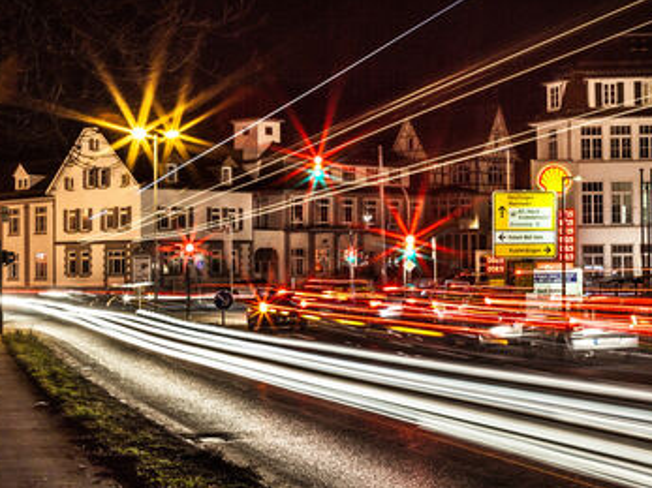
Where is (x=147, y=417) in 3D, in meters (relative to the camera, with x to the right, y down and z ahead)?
(-2.56, 2.51, 14.80)

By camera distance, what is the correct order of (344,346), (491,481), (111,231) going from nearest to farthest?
1. (491,481)
2. (344,346)
3. (111,231)

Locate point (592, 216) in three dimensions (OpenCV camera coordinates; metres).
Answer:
(17.58, -1.80, 65.59)

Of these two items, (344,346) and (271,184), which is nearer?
(344,346)

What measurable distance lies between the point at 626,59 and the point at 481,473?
59.1m

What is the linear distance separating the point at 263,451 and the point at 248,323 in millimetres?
23604

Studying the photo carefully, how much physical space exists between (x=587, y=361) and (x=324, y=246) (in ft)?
181

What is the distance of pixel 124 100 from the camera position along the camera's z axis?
11.0 m

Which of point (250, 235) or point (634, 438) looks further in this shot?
point (250, 235)

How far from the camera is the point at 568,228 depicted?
115 feet

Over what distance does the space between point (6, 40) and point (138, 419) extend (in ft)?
21.4

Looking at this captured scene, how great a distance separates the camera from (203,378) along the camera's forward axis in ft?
67.5

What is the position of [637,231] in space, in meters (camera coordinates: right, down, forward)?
(20.53, -0.81, 65.28)

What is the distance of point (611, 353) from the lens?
26.3 metres

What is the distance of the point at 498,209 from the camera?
31.2m

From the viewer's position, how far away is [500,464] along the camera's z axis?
1081cm

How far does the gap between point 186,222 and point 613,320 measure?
47713 mm

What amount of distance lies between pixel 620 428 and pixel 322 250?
6610 cm

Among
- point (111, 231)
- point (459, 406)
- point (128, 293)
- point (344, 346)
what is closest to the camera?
point (459, 406)

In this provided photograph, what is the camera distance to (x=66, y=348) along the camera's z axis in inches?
1111

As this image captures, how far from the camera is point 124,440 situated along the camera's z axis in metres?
12.3

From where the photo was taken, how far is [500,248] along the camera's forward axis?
103ft

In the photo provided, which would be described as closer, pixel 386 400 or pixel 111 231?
pixel 386 400
